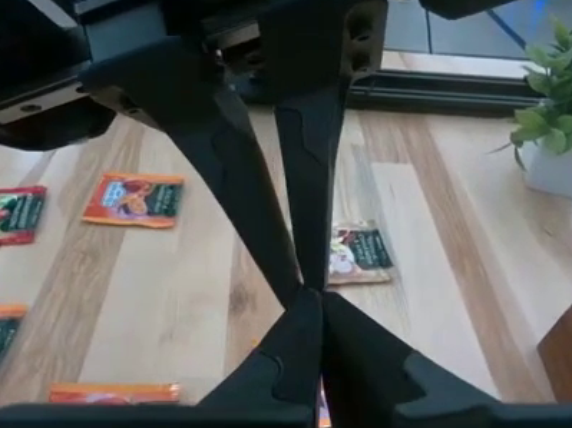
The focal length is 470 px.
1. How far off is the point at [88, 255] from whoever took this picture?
Approximately 35 centimeters.
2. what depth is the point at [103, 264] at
It's roughly 35 centimeters from the lens.
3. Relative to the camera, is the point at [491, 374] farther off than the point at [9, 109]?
yes
